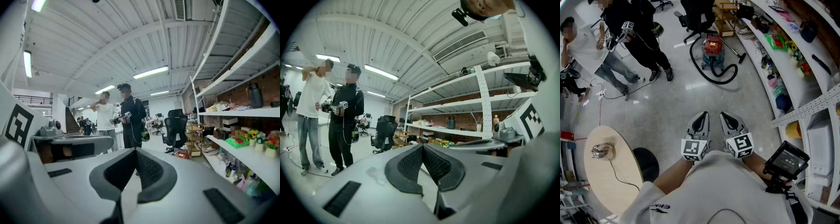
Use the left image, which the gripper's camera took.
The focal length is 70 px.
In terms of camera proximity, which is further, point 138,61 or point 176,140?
point 138,61

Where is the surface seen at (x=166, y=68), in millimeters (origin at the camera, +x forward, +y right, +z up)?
(2012, 844, 1362)

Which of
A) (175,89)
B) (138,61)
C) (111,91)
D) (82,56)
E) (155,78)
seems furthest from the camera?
(175,89)

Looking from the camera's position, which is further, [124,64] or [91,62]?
[124,64]

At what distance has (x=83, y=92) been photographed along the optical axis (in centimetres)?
346.6

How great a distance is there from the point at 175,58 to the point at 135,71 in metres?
1.57

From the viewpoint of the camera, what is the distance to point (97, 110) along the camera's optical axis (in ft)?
4.72

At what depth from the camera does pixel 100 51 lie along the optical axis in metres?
1.36

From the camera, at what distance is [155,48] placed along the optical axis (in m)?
1.61

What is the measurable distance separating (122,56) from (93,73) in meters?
1.37

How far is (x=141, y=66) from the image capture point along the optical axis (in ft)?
7.93

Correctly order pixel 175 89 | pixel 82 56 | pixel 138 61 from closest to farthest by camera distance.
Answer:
pixel 82 56 → pixel 138 61 → pixel 175 89

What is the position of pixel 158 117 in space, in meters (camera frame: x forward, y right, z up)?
(4.226, 1.094, -0.312)

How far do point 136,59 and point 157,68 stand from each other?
753 millimetres

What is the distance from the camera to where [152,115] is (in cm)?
486.9

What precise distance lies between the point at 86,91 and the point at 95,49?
2942mm

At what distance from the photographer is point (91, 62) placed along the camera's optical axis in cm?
151.2

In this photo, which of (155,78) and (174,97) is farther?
(174,97)

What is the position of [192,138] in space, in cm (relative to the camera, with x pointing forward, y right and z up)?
(132.3, 112.8, -57.1)

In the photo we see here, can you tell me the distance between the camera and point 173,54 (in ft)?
6.04

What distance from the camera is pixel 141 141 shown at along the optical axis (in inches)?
46.11

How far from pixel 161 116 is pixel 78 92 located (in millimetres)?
4990

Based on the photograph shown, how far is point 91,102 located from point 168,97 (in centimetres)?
523.1
